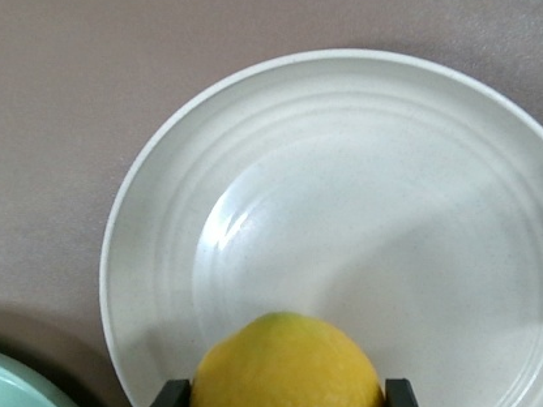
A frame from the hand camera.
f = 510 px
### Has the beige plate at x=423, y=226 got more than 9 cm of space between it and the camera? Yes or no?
Yes

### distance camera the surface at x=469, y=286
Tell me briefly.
Looks like 18.9 cm.

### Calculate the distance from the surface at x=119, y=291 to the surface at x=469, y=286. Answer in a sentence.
The distance is about 14.1 cm.

